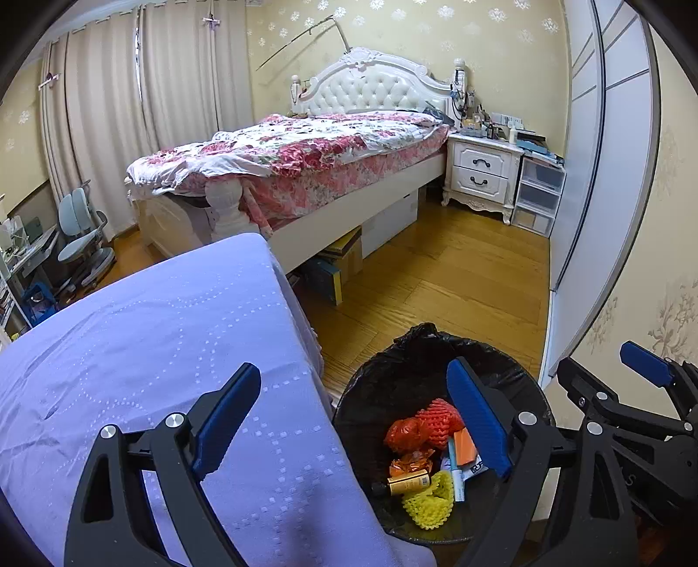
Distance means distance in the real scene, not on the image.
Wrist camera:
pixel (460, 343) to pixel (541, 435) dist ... 31cm.
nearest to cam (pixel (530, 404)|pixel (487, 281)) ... Pixel (530, 404).
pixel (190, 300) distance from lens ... 25cm.
